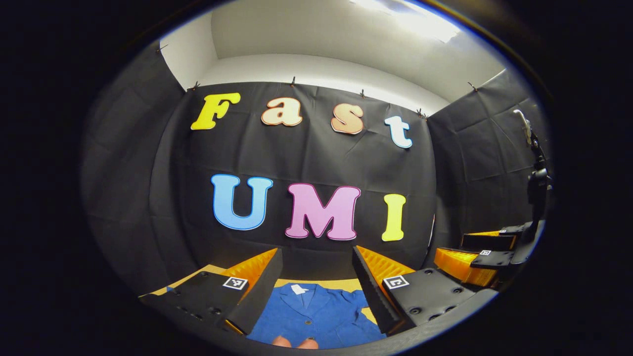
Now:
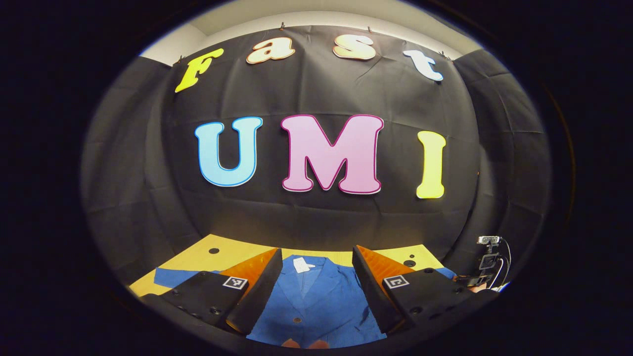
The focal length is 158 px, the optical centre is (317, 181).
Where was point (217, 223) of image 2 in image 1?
[217, 256]
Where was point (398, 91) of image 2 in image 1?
[373, 166]
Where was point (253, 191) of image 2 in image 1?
[259, 235]
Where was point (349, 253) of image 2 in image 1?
[333, 281]
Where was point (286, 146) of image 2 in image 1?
[290, 205]
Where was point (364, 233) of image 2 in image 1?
[344, 266]
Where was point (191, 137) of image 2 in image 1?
[207, 183]
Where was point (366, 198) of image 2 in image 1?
[345, 242]
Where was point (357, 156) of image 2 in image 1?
[340, 215]
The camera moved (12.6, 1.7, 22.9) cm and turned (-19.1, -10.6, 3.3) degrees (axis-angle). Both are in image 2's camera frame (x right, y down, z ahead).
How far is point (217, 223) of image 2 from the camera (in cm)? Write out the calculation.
Match in image 1: (217, 256)
Lens distortion: too large to triangulate
Depth ≈ 69.3 cm
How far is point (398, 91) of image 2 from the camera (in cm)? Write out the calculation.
Match in image 1: (373, 166)
Lens distortion: too large to triangulate
Depth ≈ 45.4 cm
